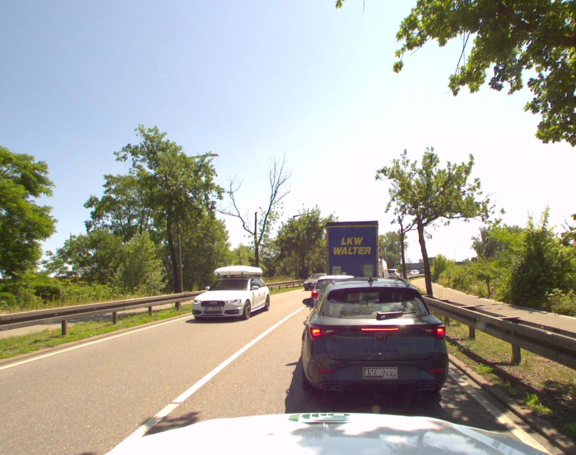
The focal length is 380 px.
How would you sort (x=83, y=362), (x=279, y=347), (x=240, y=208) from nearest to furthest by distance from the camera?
(x=83, y=362) → (x=279, y=347) → (x=240, y=208)

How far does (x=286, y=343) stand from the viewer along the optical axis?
26.4 feet

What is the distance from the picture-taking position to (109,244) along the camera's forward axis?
31346 mm

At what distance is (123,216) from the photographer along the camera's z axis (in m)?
40.5

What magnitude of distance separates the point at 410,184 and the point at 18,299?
19706 mm

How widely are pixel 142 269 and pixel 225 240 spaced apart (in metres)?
7.44

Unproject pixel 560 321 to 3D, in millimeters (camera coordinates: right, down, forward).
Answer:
(6739, 2269, 8703)

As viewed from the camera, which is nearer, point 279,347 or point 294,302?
point 279,347

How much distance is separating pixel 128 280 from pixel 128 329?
1710cm

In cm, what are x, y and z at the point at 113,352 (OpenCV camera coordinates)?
(-336, 240, 738)

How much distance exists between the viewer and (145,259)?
2587 centimetres

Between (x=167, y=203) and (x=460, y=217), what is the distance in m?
12.2

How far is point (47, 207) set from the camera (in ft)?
80.1

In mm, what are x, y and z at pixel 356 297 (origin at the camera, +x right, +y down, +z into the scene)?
(810, 807, 4344)

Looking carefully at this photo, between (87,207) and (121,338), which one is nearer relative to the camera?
(121,338)

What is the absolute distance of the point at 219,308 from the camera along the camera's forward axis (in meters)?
12.9

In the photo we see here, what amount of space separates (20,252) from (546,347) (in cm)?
2459

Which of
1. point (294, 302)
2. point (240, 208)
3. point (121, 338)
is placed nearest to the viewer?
point (121, 338)

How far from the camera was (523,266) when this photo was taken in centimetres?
1243

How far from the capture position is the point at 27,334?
9.71 m

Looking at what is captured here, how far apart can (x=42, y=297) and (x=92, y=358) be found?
1763 centimetres

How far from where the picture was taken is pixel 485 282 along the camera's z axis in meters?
16.7

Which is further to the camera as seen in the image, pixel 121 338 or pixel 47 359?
pixel 121 338
